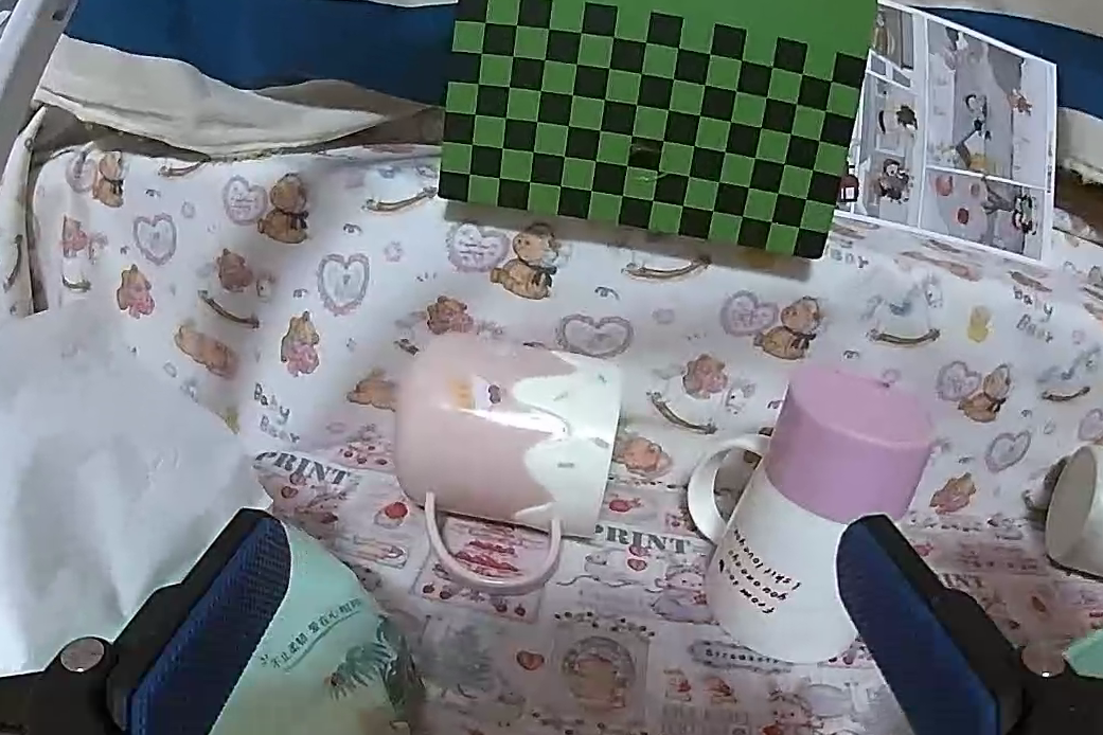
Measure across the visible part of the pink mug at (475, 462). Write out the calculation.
Actual size ≈ 8.8 cm
Edges: (394, 449), (606, 484)
Size in the image = √((606 − 394)² + (484 − 449)²) = 215 px
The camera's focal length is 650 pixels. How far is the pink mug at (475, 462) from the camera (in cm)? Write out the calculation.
Depth = focal length × actual size ÷ size in the image = 650 × 8.8 ÷ 215 = 26.6 cm
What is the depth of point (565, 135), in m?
0.259
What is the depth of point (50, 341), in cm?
14.1
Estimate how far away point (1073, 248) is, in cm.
37.1
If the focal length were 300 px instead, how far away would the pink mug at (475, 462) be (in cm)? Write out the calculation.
Depth = focal length × actual size ÷ size in the image = 300 × 8.8 ÷ 215 = 12.3 cm
